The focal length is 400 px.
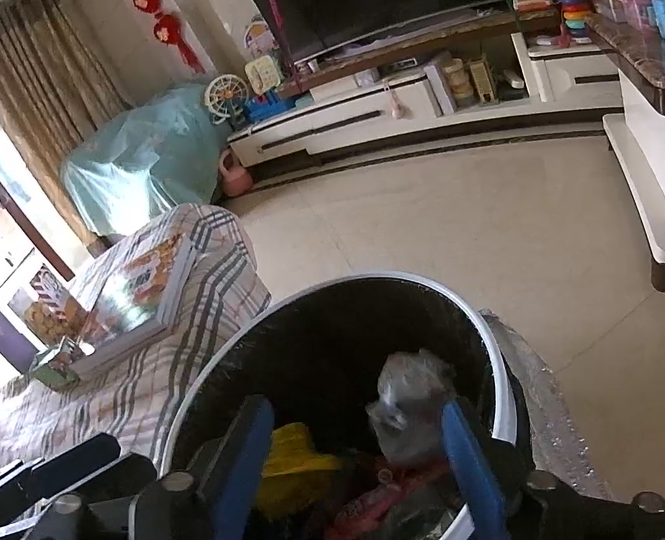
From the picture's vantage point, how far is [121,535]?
2.44 inches

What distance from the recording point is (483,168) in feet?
4.248

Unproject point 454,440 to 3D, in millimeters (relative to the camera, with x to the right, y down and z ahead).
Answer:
(34, 48, 102)

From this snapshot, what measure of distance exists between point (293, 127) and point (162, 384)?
5.555 ft

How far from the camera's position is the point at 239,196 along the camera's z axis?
7.158 ft

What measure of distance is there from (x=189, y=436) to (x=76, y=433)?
0.203 meters

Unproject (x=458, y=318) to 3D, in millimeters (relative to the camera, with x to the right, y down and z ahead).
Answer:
(63, 24, 192)

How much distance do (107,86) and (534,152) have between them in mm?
2806

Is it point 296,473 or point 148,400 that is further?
point 148,400

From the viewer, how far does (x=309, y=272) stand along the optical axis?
1.309 meters

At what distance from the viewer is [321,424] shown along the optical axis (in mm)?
270

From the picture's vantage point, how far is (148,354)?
0.340 m

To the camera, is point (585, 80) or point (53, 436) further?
point (585, 80)

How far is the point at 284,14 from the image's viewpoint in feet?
5.041

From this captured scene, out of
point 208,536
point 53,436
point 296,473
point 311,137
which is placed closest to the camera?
point 208,536

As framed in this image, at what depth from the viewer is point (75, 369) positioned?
388mm

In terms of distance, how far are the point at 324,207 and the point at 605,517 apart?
1595 millimetres

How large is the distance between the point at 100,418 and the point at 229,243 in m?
0.363

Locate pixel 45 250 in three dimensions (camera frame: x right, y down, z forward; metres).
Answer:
(-1.946, -0.175, 2.186)

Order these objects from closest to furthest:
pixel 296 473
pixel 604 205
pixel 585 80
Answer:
pixel 296 473, pixel 604 205, pixel 585 80

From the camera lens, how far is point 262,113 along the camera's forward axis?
1.912 meters

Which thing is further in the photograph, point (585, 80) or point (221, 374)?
point (585, 80)

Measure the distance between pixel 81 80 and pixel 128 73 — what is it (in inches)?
14.32
